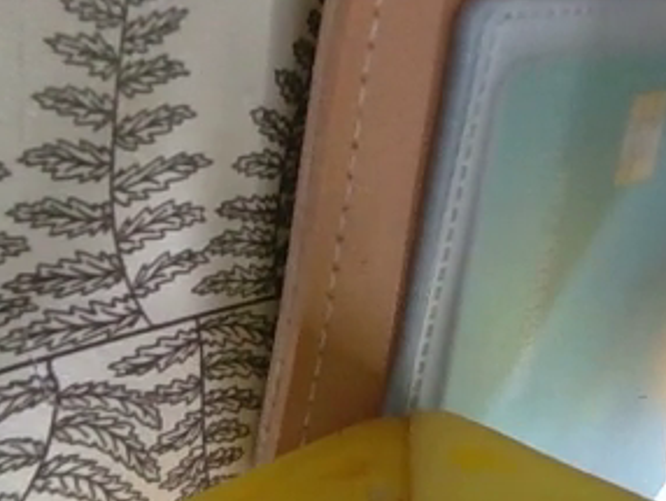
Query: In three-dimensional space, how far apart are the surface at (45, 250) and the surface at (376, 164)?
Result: 28 mm.
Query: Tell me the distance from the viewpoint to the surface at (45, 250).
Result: 70 mm.
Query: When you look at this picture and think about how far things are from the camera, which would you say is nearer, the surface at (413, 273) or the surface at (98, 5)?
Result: The surface at (98, 5).
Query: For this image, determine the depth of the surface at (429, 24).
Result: 78 mm.
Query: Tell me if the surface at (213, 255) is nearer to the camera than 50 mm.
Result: No.
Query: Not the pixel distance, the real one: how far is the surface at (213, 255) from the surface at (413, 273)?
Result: 20 mm.
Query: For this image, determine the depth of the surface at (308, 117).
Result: 78 mm.
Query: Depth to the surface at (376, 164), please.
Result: 80 mm.
